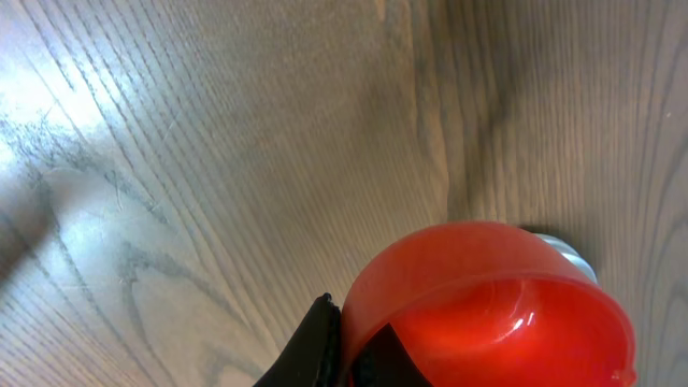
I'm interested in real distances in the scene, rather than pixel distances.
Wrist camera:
Euclidean distance pixel (481, 198) to pixel (429, 49) = 13 cm
pixel (309, 283) vs pixel (442, 332) nearer = pixel (442, 332)
depth reading for pixel (481, 198) = 29 cm
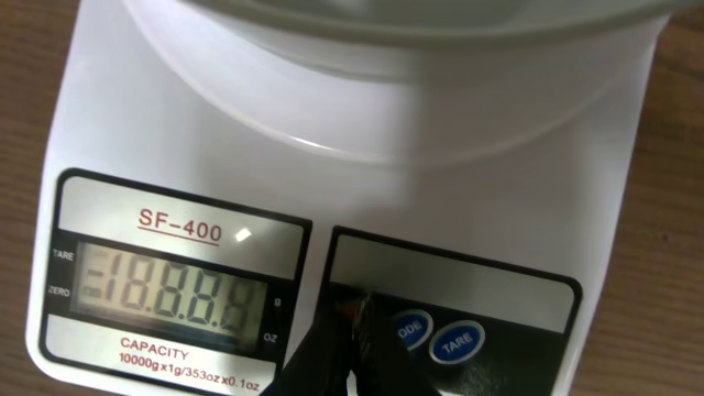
Euclidean distance pixel (296, 285) to pixel (66, 135) = 7 cm
depth reading for pixel (424, 131) = 9 cm
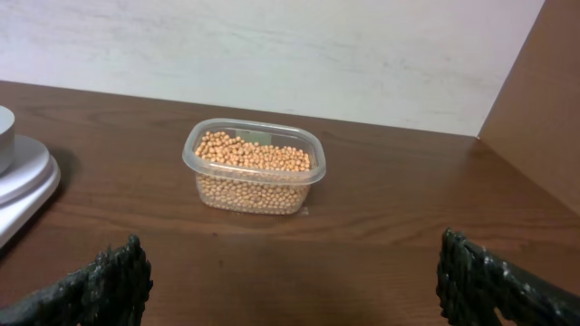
Euclidean distance pixel (190, 109) to pixel (56, 122) = 21 cm
depth reading for pixel (176, 188) = 37 cm
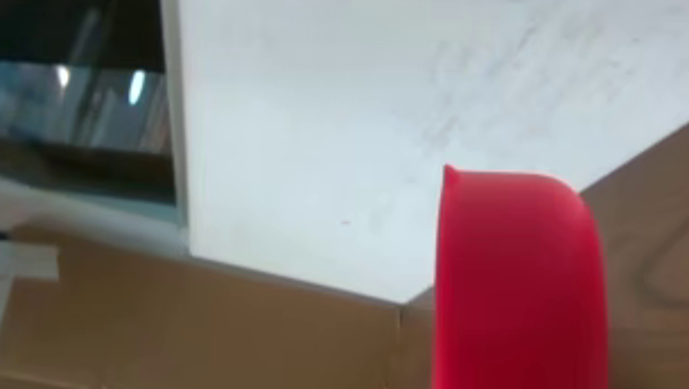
Euclidean distance pixel (640, 385) to pixel (308, 358) = 75 cm
depth reading for pixel (62, 218) = 116 cm
